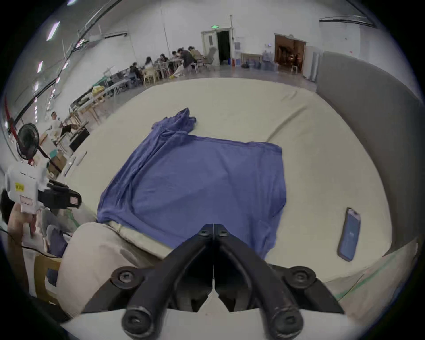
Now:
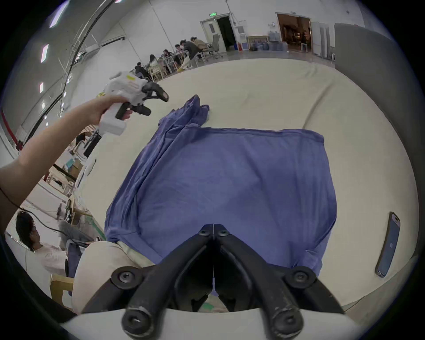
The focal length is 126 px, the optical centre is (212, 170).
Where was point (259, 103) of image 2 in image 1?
[237, 121]
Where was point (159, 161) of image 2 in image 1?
[153, 157]
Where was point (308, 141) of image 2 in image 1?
[268, 151]
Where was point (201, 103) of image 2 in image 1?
[190, 115]
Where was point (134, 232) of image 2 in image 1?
[128, 210]
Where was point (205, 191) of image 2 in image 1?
[189, 181]
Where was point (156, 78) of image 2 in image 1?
[148, 81]
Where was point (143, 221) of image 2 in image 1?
[137, 202]
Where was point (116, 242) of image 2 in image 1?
[108, 222]
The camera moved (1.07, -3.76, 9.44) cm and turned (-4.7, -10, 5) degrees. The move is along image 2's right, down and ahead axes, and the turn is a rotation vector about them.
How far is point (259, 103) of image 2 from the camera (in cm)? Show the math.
In image 1: (237, 121)
Lens distortion: too large to triangulate
Depth by eye ≈ 36.8 cm
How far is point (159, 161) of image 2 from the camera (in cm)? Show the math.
In image 1: (153, 157)
Lens distortion: too large to triangulate
Depth by eye ≈ 32.0 cm
